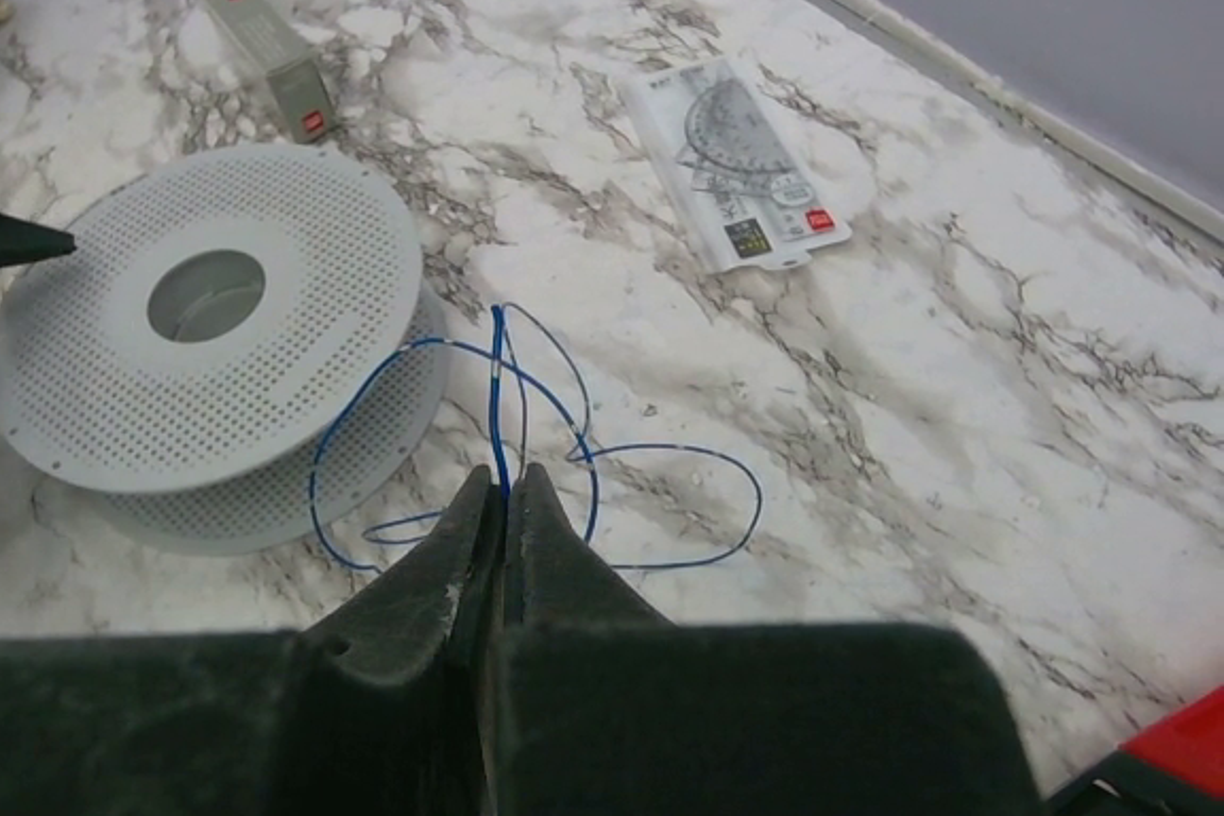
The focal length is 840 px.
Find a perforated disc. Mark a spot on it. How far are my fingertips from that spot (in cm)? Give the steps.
Where the fingertips would meet: at (517, 483), depth ≈ 14.9 cm
Perforated disc: at (234, 287), depth ≈ 40.0 cm
Ahead = object depth - fingertip depth = 40.0 - 14.9 = 25.1 cm
Right of the fingertips ≈ -14.6 cm
Down from the fingertips ≈ -6.1 cm
Straight-line distance = √(ahead² + right² + down²) = √(25.1² + (-14.6)² + (-6.1)²) = 29.7 cm
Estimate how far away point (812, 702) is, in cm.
3.1
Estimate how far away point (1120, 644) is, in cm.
32.0
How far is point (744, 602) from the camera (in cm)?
34.2
